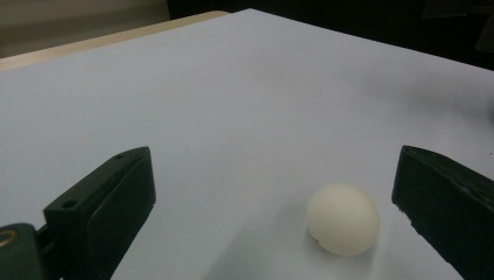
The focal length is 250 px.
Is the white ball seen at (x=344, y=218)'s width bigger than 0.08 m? No.
